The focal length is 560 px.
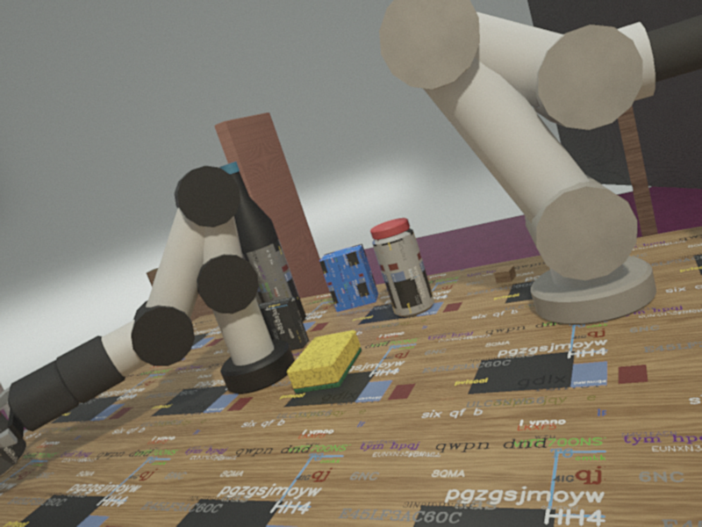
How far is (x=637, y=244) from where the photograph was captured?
83.3cm

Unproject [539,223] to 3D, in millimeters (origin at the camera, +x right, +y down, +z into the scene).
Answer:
(210, -44, 624)

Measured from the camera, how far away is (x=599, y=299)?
2.046ft

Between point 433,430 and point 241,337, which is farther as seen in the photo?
point 241,337

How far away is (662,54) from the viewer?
23.54 inches

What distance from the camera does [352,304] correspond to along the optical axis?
978 millimetres

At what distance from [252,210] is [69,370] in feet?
1.271

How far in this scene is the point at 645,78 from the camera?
0.601 meters

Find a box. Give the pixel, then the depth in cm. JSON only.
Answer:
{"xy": [349, 277], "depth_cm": 96.6}

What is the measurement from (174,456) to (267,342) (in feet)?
0.636

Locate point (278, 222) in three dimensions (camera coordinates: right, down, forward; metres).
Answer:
(-0.275, -0.155, 2.129)

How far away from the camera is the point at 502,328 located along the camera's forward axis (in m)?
0.703

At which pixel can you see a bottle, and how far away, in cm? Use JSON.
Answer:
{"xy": [262, 248], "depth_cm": 95.6}

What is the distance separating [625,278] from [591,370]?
15.0 centimetres

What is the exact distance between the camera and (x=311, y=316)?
101.4cm

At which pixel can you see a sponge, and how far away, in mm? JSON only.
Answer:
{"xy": [325, 362], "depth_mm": 696}

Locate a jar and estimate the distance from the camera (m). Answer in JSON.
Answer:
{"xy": [402, 267], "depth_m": 0.823}

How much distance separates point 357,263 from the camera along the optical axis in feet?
3.138

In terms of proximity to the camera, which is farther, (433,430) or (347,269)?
(347,269)

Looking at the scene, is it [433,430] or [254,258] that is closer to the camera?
[433,430]

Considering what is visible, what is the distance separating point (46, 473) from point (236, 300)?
331 millimetres
